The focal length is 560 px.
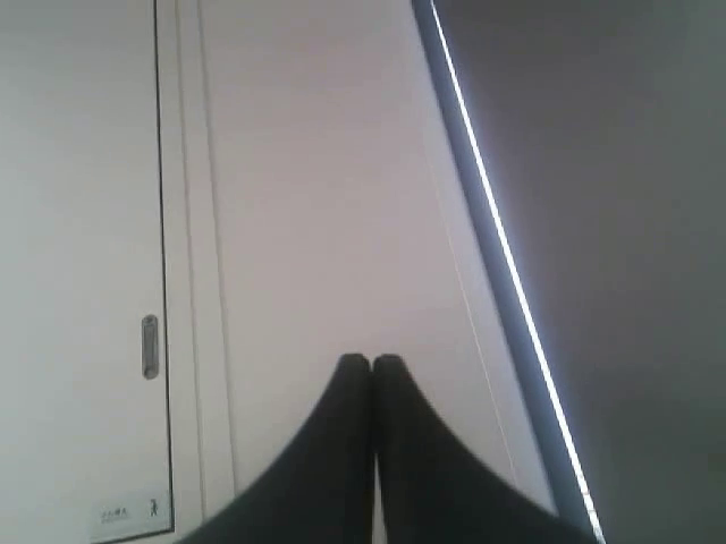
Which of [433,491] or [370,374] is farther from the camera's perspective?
[370,374]

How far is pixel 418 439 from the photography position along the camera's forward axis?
82mm

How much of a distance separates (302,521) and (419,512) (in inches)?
0.52

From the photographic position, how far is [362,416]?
91 millimetres

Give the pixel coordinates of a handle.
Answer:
[150,345]

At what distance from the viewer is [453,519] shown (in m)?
0.062

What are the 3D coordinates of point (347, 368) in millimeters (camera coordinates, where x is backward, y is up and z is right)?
(-109, -24, -3)

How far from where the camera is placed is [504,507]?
6.4cm

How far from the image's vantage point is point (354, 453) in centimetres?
8.0

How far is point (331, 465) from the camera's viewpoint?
0.249 feet

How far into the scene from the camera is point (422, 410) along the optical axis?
91mm

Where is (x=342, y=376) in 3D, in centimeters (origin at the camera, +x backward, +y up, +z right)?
(-10.4, -2.4, -0.4)

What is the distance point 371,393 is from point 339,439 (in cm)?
1.7

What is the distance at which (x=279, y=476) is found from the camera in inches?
2.92
